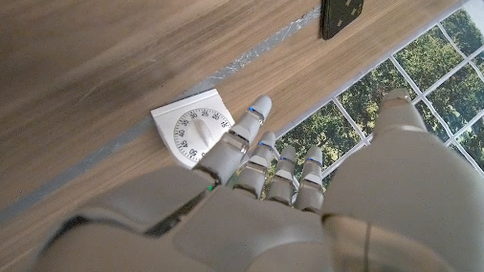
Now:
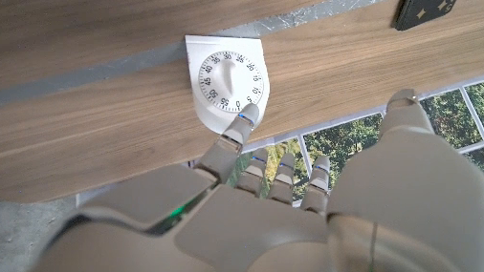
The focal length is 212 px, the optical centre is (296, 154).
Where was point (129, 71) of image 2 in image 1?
[106, 156]
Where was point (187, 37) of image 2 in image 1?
[153, 112]
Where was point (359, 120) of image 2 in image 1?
[316, 113]
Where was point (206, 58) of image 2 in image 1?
[175, 124]
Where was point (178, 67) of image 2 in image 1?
[149, 136]
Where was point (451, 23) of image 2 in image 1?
[365, 17]
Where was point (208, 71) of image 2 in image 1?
[181, 135]
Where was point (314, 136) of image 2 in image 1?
[282, 140]
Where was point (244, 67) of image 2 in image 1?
[211, 119]
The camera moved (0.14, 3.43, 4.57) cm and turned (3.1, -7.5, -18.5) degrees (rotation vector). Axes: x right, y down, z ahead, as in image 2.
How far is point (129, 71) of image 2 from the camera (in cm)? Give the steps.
In image 1: (106, 156)
Lens distortion: small, but non-square pixels can throw off triangulation
Estimated depth ≈ 23.2 cm
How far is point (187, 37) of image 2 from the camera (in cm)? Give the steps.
In image 1: (153, 112)
Lens distortion: small, but non-square pixels can throw off triangulation
Estimated depth ≈ 21.5 cm
